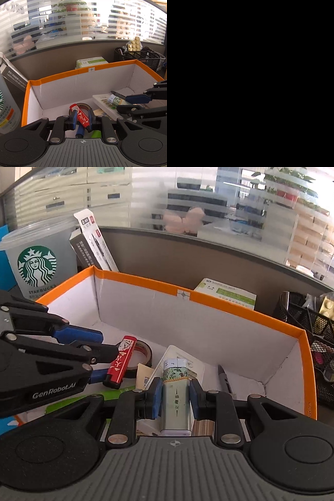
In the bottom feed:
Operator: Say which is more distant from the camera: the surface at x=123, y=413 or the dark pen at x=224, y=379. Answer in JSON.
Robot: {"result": "dark pen at x=224, y=379"}
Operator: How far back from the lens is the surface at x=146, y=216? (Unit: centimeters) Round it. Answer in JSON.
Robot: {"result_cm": 30}
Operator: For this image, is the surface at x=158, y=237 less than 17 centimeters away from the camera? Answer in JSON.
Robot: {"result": false}
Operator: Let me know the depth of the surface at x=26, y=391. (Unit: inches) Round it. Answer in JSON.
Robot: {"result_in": 3}
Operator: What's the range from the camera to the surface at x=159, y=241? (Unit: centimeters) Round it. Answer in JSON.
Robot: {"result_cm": 31}
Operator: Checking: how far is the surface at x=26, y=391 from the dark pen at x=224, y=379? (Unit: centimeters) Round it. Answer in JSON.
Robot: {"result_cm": 22}
